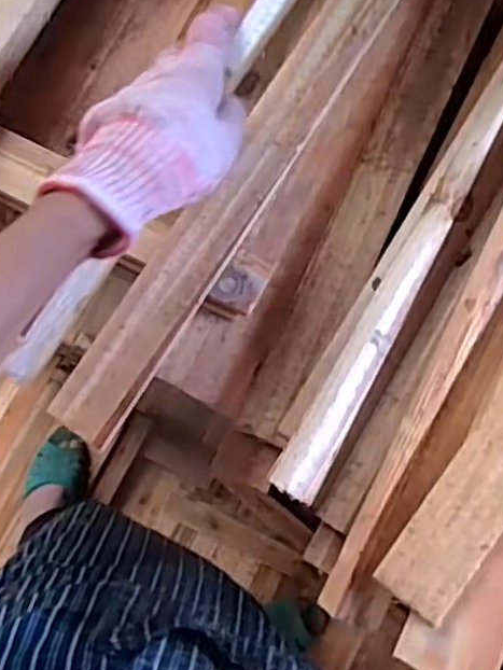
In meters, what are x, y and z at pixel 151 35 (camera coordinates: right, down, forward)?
(-0.078, -0.233, 0.540)

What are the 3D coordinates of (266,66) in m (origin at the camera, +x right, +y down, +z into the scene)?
(0.011, -0.206, 0.540)

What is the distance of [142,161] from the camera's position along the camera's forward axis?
36.2 cm

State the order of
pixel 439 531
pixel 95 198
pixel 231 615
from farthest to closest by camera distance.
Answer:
pixel 231 615 > pixel 439 531 > pixel 95 198

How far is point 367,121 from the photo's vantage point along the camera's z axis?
0.532 meters

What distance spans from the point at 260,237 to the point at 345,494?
18.1 cm

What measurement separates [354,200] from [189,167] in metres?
0.181

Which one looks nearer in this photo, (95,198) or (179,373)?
(95,198)

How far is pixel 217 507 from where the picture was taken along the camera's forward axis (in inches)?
51.94

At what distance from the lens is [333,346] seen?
482mm

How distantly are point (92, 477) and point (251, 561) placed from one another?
0.313 metres

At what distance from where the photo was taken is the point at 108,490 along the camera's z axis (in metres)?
1.307

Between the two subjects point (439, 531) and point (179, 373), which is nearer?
point (439, 531)

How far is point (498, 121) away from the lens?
48.7cm

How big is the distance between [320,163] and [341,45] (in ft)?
0.275

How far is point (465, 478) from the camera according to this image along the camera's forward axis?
44.3 centimetres

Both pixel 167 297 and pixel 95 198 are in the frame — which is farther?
pixel 167 297

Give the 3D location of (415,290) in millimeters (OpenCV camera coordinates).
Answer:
(106, -31, 481)

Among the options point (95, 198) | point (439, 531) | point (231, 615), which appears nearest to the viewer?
point (95, 198)

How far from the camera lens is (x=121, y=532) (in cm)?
79.3

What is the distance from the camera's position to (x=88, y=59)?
1.749 feet

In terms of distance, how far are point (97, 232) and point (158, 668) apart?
27.6 centimetres

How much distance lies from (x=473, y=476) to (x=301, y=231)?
199 millimetres
